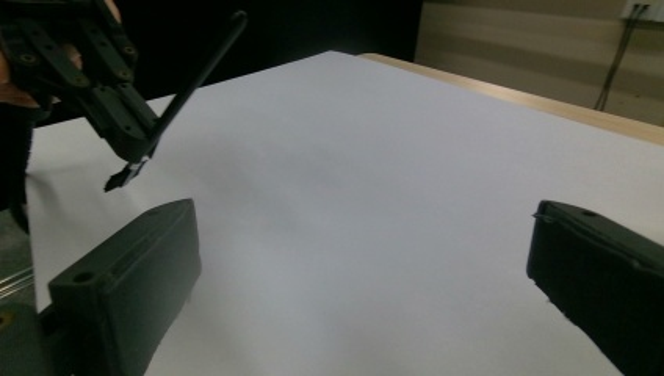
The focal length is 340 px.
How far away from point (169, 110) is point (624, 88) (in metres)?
1.498

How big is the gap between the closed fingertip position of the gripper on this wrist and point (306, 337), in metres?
0.111

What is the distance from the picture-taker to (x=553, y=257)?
82 mm

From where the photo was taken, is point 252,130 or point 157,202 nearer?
point 157,202

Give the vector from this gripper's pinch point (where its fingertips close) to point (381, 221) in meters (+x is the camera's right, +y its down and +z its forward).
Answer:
(0.029, 0.020, 0.148)

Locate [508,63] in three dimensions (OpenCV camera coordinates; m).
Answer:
(0.730, -0.510, 1.394)

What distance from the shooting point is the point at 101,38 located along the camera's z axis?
0.668 feet

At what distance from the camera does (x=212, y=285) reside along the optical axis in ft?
0.722

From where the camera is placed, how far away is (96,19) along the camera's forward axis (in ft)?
0.682

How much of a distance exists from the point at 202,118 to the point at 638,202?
446 mm

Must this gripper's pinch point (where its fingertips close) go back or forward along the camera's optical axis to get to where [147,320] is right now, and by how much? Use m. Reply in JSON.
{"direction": "back", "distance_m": 0.047}

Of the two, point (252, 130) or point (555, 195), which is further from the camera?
point (252, 130)

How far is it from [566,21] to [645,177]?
3.982 ft

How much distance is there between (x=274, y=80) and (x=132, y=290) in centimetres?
50.5

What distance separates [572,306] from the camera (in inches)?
3.07

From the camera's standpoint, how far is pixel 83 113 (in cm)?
18.4

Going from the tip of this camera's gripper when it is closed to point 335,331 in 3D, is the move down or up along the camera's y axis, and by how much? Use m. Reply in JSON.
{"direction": "down", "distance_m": 0.075}

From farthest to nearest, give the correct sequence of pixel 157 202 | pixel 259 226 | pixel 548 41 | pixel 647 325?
pixel 548 41
pixel 157 202
pixel 259 226
pixel 647 325

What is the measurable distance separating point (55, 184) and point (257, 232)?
22.5cm

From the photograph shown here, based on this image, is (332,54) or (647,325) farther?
(332,54)

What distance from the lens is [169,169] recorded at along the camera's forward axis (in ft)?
1.103

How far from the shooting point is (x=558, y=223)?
80mm

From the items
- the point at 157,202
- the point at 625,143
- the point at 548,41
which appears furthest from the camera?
the point at 548,41

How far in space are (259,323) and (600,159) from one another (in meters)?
0.333

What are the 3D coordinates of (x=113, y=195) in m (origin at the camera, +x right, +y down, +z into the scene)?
(-0.198, 0.007, 0.307)

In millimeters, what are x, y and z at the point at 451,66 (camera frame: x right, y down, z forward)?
(562, -562, 1582)

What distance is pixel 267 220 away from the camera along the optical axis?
269 mm
